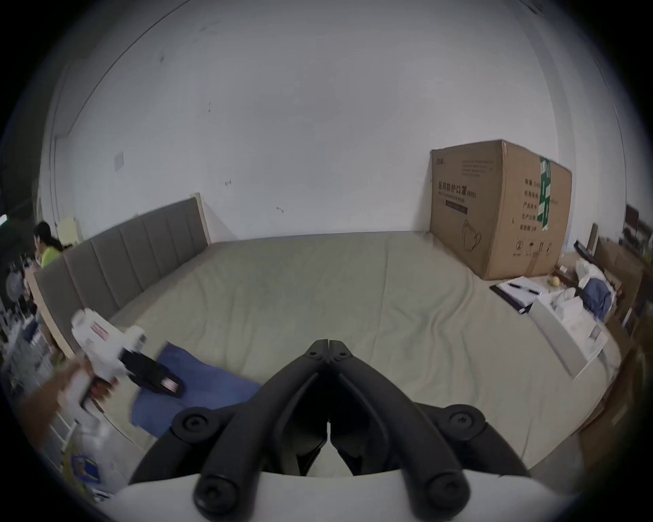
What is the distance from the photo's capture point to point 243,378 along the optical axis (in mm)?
323

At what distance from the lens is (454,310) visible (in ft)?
1.47

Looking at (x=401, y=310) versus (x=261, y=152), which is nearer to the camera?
(x=401, y=310)

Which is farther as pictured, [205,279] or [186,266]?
[186,266]

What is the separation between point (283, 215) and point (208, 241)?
0.62 metres

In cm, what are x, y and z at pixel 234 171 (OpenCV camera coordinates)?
(-58.1, -57.0, 105.9)

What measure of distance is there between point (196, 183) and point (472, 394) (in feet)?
5.51

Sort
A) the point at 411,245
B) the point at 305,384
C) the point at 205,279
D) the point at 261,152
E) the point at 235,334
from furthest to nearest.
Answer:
the point at 261,152 > the point at 411,245 > the point at 205,279 > the point at 235,334 > the point at 305,384

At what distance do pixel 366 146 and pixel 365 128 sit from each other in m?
0.11

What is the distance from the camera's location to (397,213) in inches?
43.02

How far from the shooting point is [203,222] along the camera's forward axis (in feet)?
3.90

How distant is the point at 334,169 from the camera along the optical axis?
1.02m

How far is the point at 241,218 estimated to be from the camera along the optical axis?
1.19 metres

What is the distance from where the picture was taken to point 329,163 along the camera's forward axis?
100.8 cm

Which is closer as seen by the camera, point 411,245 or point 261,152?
point 411,245

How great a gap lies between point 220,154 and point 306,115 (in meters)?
0.60

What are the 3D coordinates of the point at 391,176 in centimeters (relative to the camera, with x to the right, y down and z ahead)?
(37.6, -48.8, 100.4)

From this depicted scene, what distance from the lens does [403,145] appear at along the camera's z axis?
0.92 m

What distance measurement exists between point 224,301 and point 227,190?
863 mm

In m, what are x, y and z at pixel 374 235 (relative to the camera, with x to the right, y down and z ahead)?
(0.271, -0.145, 1.059)

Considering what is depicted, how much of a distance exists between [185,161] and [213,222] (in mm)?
520

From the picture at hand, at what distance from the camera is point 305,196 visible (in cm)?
110.2

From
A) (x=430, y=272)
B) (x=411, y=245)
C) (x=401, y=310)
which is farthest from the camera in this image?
(x=411, y=245)
